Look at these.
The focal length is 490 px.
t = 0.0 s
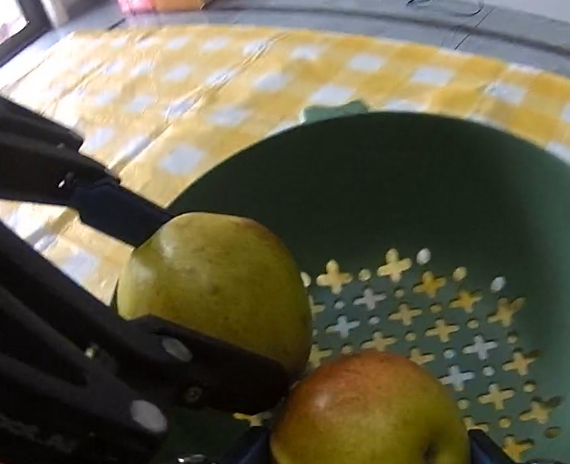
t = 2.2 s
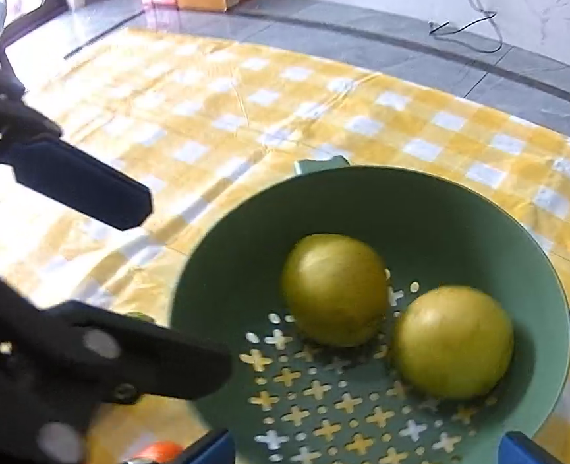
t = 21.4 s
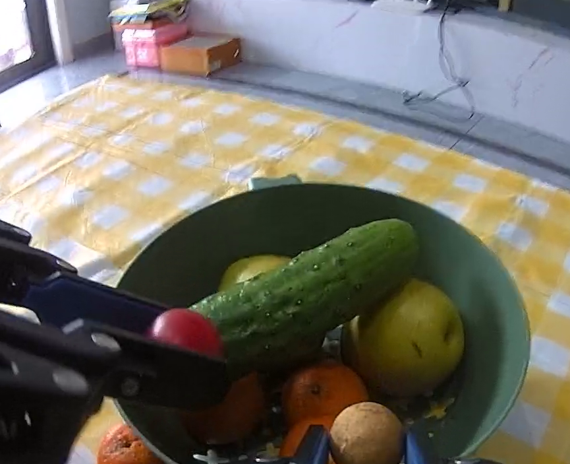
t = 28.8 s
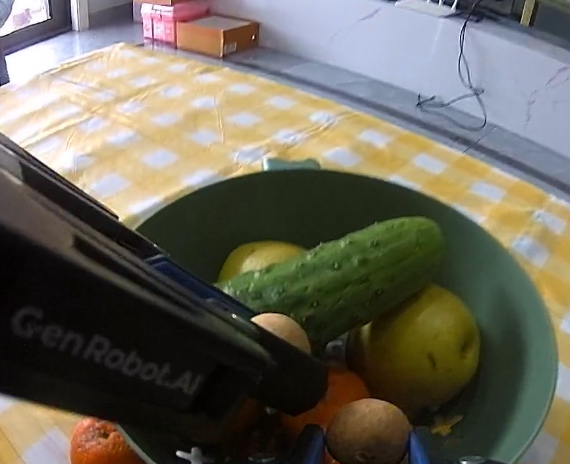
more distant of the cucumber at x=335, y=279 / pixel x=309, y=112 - Pixel x=309, y=112
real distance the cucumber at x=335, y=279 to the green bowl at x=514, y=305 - 8.8 centimetres
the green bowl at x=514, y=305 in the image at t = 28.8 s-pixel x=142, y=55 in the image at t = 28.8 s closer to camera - The green bowl at x=514, y=305 in the image at t = 28.8 s
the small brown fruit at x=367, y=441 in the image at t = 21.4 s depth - 12.7 centimetres
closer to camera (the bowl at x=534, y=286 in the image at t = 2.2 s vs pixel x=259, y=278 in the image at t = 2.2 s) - The bowl at x=534, y=286 in the image at t = 2.2 s
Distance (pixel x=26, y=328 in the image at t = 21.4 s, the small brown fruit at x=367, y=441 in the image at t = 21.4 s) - 9.4 centimetres
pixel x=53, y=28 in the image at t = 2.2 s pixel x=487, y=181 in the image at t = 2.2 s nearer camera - Pixel x=487, y=181 in the image at t = 2.2 s
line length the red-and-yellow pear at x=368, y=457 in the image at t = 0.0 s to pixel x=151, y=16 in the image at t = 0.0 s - 219.9 centimetres
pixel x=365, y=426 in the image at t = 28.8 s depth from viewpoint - 12.7 centimetres
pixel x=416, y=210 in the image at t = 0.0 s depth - 23.4 centimetres
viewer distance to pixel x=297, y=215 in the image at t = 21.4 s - 29.0 centimetres
